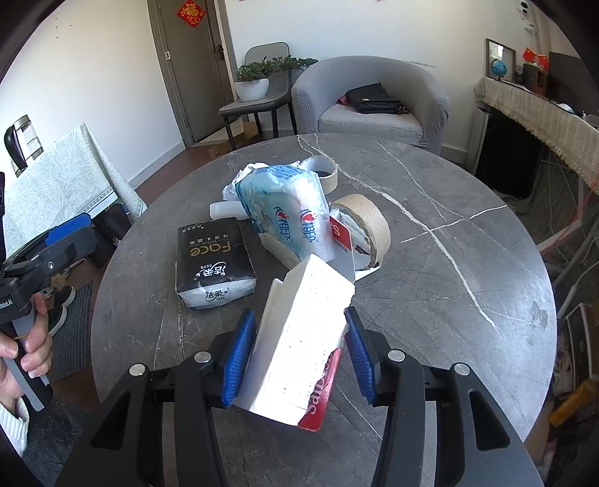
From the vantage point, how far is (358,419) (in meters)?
0.10

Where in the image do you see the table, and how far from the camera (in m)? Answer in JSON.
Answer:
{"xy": [449, 300], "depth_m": 0.133}

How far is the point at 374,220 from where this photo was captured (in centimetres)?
13.2

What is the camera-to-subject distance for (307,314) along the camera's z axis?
0.314 feet

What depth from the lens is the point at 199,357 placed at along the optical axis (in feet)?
0.23

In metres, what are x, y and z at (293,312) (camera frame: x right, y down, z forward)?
(-0.002, 0.024, 0.093)

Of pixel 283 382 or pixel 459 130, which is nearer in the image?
pixel 283 382

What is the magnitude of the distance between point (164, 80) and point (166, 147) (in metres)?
0.72

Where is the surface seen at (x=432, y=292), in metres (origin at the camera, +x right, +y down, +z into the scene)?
(0.093, 0.028, 0.139)

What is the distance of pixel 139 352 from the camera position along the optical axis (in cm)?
13.1

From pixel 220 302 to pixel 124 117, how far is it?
85.53 inches

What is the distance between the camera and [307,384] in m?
0.09

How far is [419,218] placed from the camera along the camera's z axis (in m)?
0.19

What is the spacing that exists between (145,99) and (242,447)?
7.841ft

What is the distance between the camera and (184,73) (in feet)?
5.15

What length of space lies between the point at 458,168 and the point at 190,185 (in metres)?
0.38

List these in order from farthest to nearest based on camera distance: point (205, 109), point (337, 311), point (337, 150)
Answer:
point (205, 109) → point (337, 150) → point (337, 311)

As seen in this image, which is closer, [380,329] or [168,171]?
[380,329]
